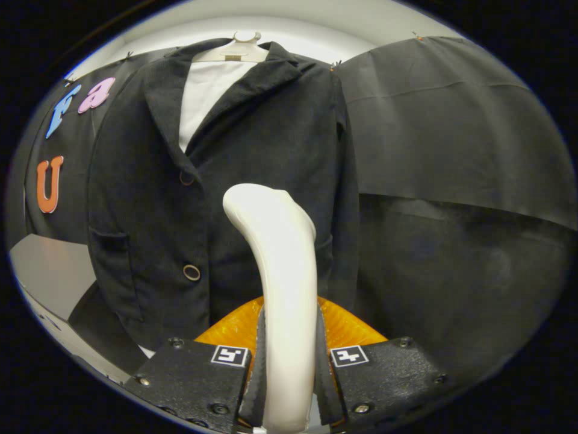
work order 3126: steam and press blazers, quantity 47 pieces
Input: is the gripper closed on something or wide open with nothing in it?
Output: it's closed around a white, curved handle-like object.
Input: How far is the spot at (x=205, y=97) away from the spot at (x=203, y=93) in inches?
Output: 0.4 in
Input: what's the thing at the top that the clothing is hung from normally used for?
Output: it's a hanger, used for hanging up clothes.
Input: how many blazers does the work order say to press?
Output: 47 pieces
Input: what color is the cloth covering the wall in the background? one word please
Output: black
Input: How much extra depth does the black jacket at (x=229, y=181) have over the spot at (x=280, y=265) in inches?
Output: 3.4 in
